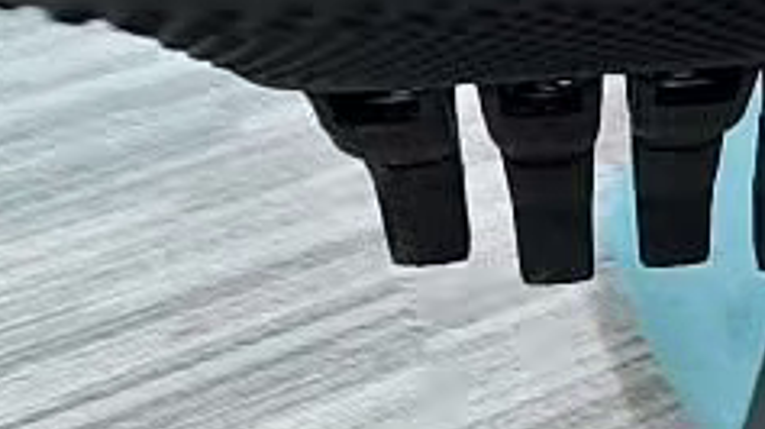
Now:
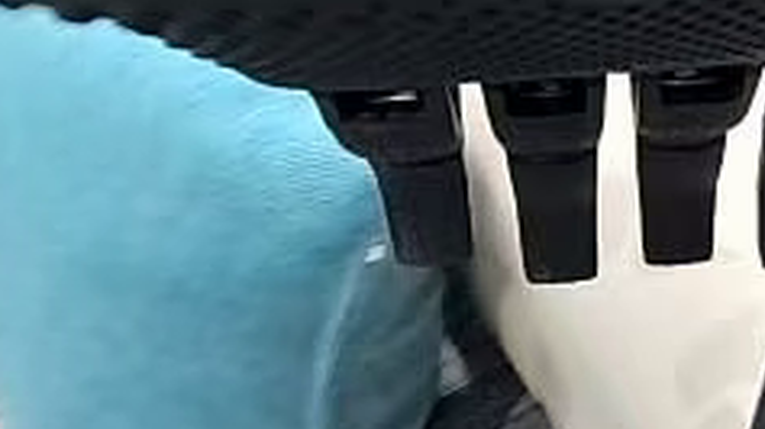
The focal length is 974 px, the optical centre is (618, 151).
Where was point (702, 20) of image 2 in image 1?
on the gripper
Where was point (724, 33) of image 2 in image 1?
on the gripper
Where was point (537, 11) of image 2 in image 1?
on the gripper
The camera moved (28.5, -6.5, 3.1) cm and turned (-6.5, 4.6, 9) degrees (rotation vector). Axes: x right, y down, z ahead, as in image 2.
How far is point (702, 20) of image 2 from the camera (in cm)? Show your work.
Match in image 1: it moves with the camera, so can't triangulate
Depth by eye ~ 7.8 cm
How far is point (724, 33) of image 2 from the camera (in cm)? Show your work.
Match in image 1: it moves with the camera, so can't triangulate
Depth by eye ~ 8.1 cm
